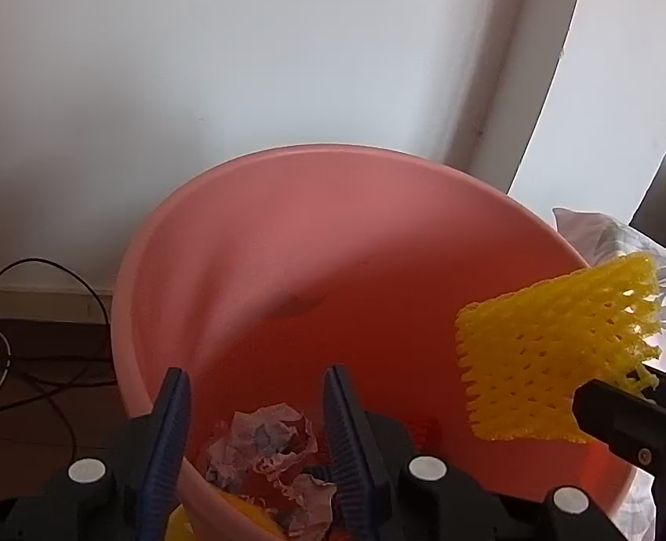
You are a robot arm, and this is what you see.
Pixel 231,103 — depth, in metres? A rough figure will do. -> Roughly 0.55 metres
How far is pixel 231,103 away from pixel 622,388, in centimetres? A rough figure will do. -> Roughly 52 centimetres
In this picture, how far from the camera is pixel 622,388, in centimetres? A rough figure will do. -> Roughly 14 centimetres
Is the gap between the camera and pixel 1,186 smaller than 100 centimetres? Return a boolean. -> True
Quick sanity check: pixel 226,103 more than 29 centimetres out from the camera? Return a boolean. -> True
